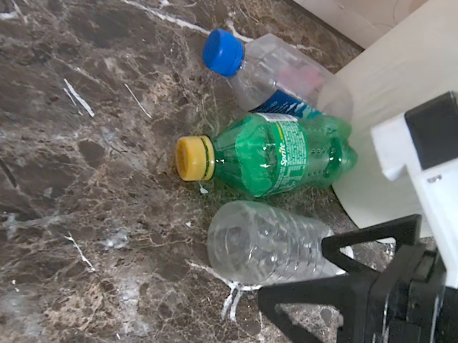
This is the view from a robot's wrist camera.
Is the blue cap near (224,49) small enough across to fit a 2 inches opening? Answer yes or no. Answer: yes
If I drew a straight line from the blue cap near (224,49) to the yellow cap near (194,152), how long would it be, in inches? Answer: 3.5
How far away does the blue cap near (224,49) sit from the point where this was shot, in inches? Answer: 11.4
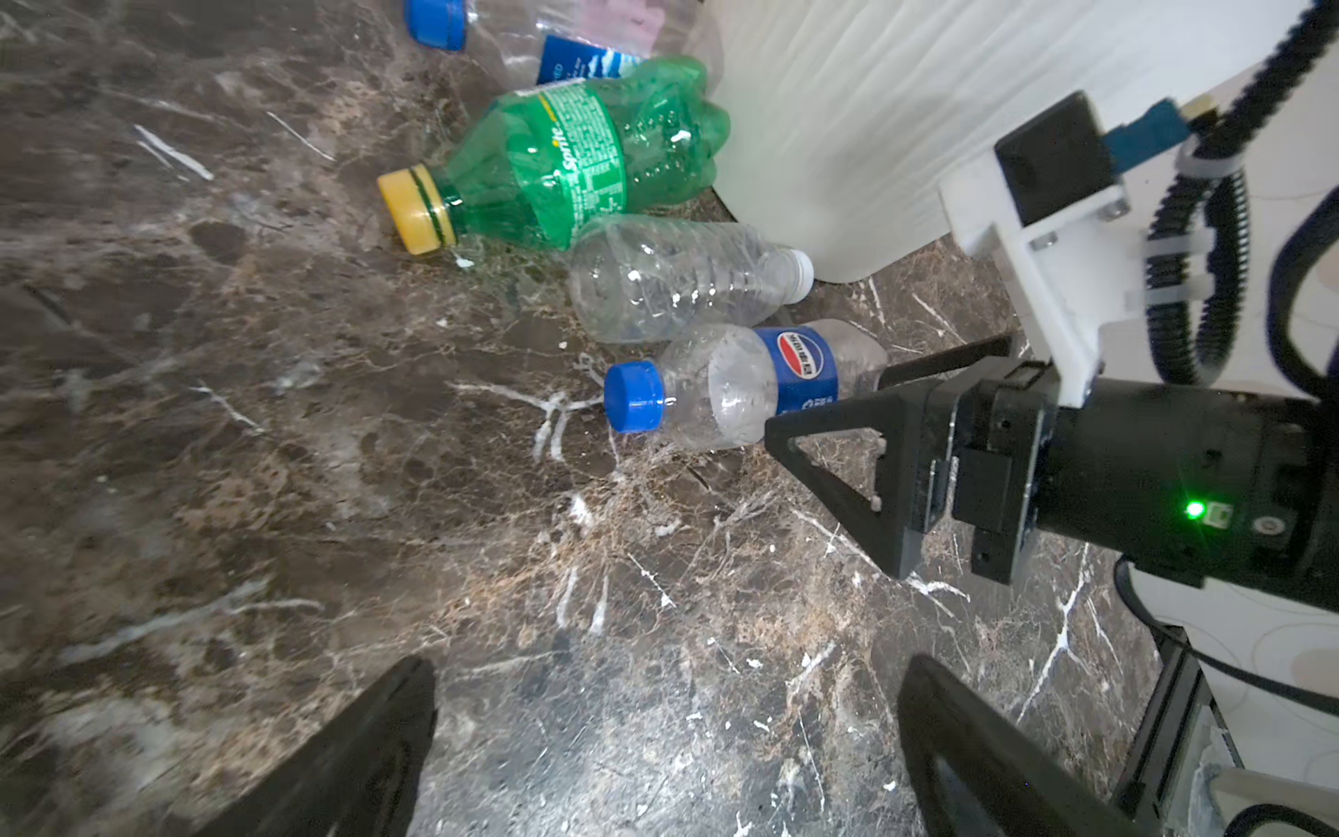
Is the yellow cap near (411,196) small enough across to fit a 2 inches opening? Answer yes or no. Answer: yes
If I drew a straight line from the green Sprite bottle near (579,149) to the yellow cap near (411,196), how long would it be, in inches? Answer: 2.7
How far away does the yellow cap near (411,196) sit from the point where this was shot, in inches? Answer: 7.3
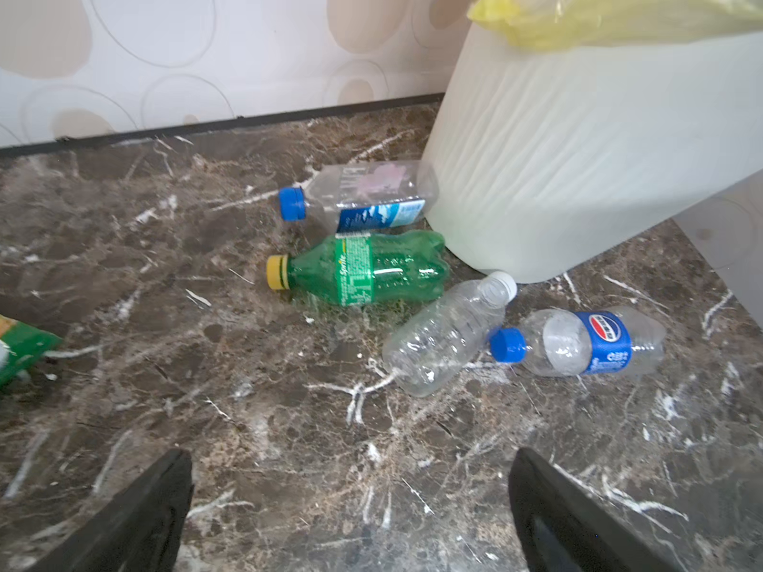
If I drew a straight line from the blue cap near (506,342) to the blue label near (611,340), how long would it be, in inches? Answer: 3.6
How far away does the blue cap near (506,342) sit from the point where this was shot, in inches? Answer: 11.5
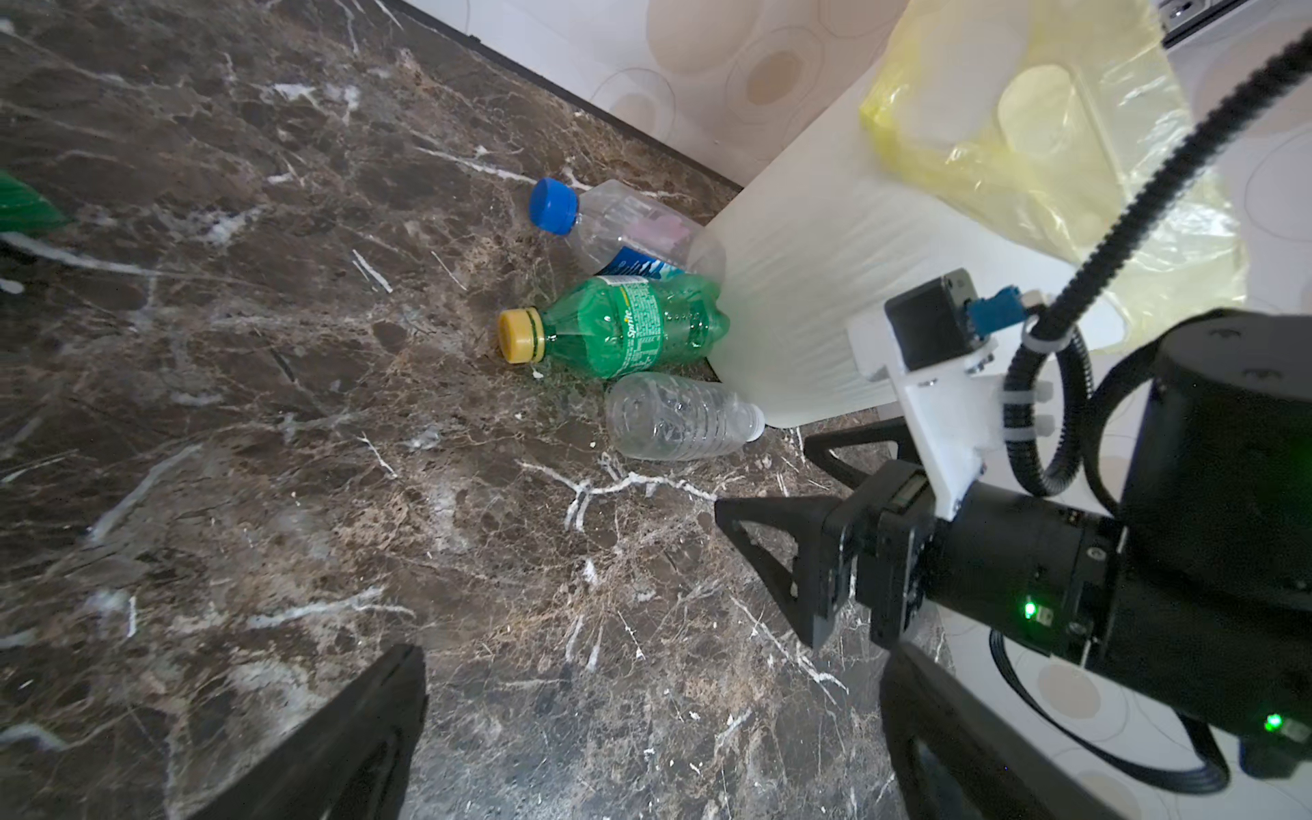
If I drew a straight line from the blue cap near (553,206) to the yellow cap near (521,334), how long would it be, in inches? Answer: 3.5
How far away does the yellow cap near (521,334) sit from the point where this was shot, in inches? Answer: 10.5
